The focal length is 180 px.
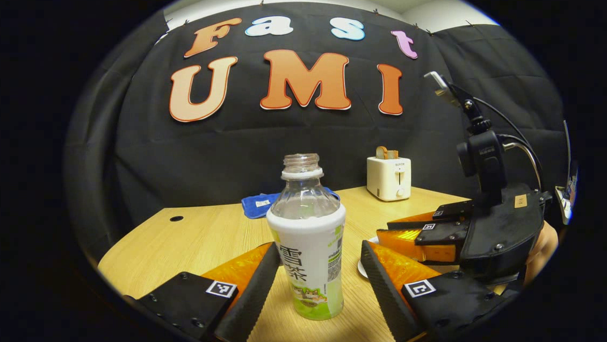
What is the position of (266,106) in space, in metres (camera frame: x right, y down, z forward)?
(-0.138, -0.261, 0.572)

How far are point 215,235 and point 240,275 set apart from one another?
0.350 m

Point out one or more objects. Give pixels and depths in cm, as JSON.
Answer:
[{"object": "bottle", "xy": [308, 244], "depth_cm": 10.4}]

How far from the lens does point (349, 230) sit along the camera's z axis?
1.175 ft

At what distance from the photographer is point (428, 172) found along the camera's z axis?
2.444 ft

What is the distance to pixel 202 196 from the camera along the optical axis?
1.986ft

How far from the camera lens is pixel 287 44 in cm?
52.8

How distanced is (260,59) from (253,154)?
424 mm

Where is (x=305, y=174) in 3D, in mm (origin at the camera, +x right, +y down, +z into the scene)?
(2, 3, 111)

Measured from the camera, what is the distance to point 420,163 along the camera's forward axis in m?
0.732

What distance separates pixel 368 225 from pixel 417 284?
0.340 m

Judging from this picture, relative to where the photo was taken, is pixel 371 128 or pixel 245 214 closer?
pixel 245 214

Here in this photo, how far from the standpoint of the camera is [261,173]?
2.098 feet

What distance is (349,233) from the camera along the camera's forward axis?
348 mm

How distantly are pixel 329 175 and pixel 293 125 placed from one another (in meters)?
0.277

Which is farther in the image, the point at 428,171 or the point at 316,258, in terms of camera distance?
the point at 428,171

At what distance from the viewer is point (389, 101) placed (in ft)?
2.183

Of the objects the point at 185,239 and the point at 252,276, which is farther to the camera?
the point at 185,239
